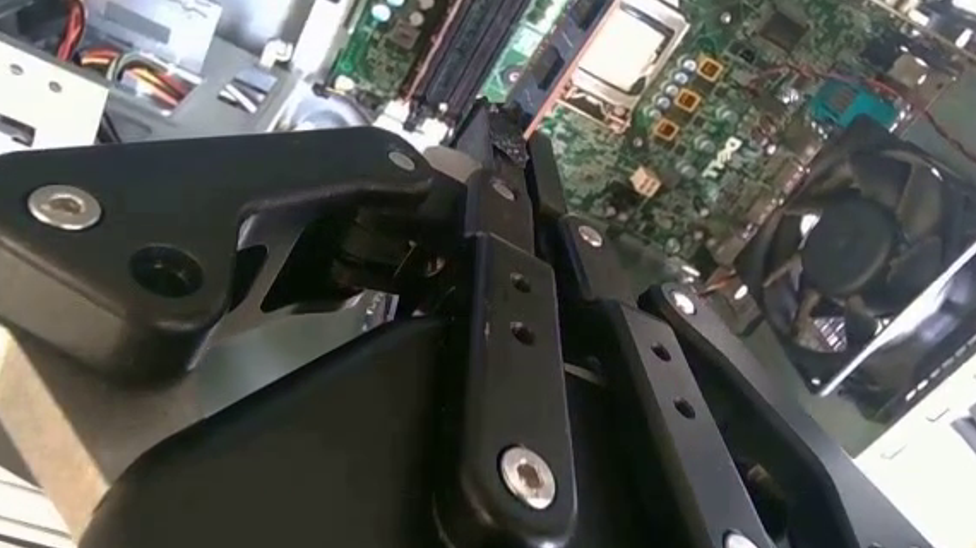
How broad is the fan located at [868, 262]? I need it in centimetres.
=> 9.2 centimetres
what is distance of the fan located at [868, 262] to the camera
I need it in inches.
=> 10.3 inches
